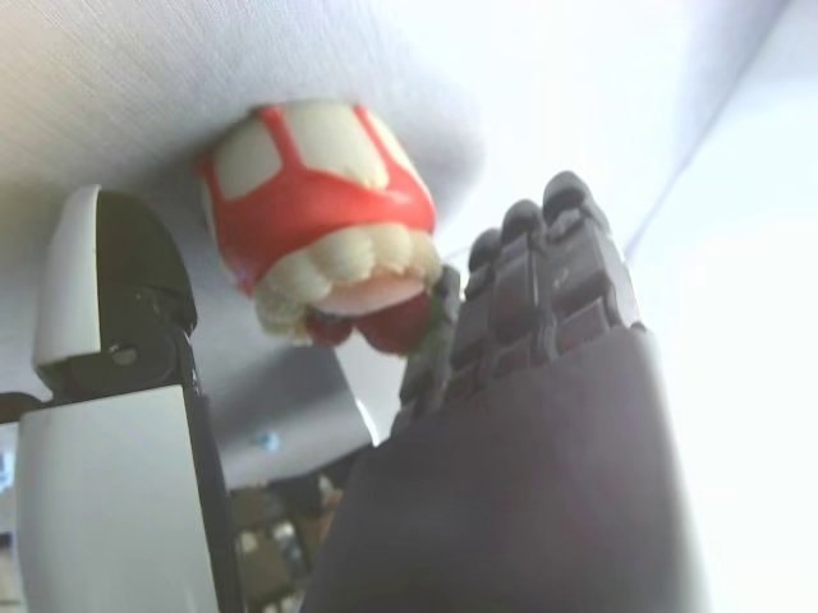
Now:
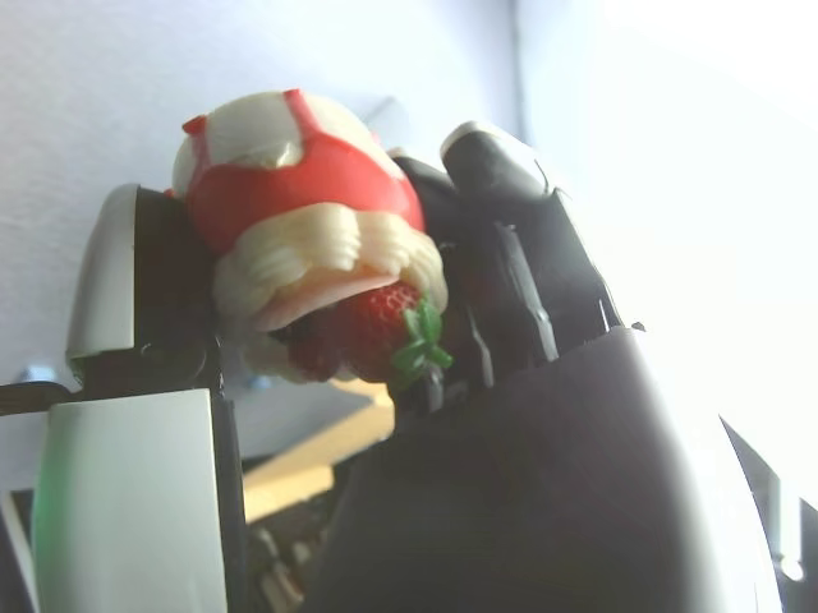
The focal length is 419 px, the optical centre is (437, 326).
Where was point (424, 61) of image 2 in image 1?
[594, 179]
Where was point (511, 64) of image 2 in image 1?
[671, 183]
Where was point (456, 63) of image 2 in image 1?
[623, 181]
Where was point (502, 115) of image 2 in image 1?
[632, 227]
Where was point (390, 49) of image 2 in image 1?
[569, 165]
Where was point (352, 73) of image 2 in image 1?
[516, 188]
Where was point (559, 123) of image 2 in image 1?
[696, 255]
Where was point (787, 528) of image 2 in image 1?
out of view
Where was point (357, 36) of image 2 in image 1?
[544, 151]
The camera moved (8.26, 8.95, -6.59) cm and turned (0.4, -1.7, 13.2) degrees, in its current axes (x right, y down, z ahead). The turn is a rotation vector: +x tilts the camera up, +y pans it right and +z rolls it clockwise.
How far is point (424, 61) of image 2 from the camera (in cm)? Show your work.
In image 1: (594, 179)
Lens distortion: small
With the camera's turn undone = (594, 179) rotated by (-0.4, 1.7, -13.2) degrees = (570, 147)
Shift in x = 570 − 424 = 146 px
Pixels from centre = 570 − 437 = 133 px
Depth = (focal length × move right − pixels from centre × move ahead) / shift = (419 × 8.26 − 133 × (-6.59)) / 146 = (3460.94 − (-876.47)) / 146 = 4337.41 / 146 = 29.7 cm
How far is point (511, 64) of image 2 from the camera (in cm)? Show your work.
In image 1: (671, 183)
Lens distortion: small
With the camera's turn undone = (671, 183) rotated by (-0.4, 1.7, -13.2) degrees = (647, 132)
Shift in x = 647 − 511 = 136 px
Pixels from centre = 647 − 437 = 210 px
Depth = (focal length × move right − pixels from centre × move ahead) / shift = (419 × 8.26 − 210 × (-6.59)) / 136 = (3460.94 − (-1383.9)) / 136 = 4844.84 / 136 = 35.6 cm
